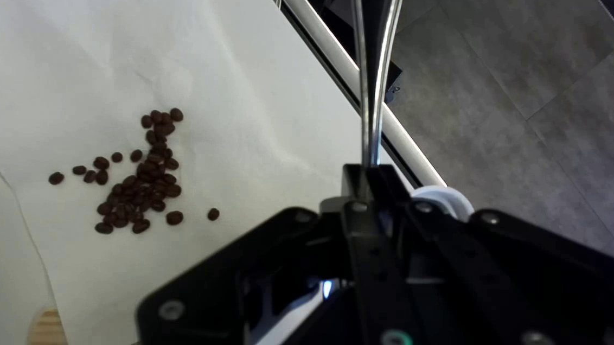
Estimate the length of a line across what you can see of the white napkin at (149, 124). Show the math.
True size ~ 23.7 cm
Opposite edges: (10, 186), (310, 53)
Size in pixels = sqrt((310 - 10)**2 + (186 - 53)**2) = 328 px
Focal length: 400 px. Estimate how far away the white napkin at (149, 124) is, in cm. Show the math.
Depth = focal length * true size / size in pixels = 400 * 23.7 / 328 = 28.9 cm
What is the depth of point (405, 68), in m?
1.23
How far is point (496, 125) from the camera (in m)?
1.24
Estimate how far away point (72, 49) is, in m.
0.29
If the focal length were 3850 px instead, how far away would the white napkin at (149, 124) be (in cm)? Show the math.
Depth = focal length * true size / size in pixels = 3850 * 23.7 / 328 = 278.2 cm
